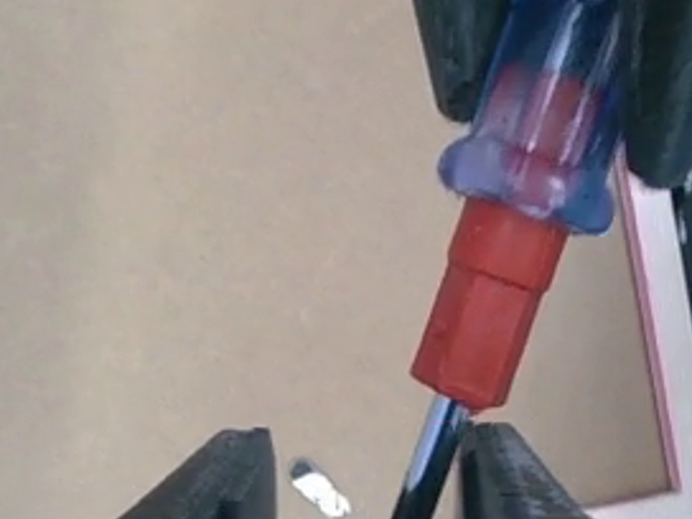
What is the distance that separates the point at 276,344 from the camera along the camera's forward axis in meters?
0.356

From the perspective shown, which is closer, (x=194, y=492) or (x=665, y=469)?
(x=194, y=492)

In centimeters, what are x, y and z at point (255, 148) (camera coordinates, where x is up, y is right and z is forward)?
(3.6, -2.9, 36.4)

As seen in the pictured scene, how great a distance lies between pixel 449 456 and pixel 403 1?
273 mm

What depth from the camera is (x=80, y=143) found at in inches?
14.09

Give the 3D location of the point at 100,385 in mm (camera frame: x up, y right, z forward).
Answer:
(-39, -76, 348)

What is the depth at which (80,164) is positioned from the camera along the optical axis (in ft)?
1.172

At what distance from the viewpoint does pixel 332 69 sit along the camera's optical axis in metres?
0.371

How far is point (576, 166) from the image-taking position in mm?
119

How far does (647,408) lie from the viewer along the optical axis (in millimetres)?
367

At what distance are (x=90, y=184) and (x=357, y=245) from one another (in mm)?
88

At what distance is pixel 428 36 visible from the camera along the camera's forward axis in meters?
0.124

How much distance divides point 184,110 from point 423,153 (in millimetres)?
80

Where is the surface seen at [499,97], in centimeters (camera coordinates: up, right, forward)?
(1.8, 1.7, 12.1)

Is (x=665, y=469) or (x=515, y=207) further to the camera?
(x=665, y=469)

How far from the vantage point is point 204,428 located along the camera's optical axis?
35.0 cm

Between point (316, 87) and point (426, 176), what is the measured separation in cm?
4.7

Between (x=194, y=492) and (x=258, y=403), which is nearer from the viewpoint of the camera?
(x=194, y=492)

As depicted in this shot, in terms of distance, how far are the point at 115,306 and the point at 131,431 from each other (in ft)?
0.129

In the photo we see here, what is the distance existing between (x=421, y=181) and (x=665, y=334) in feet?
0.320

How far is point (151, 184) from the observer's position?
0.359 m
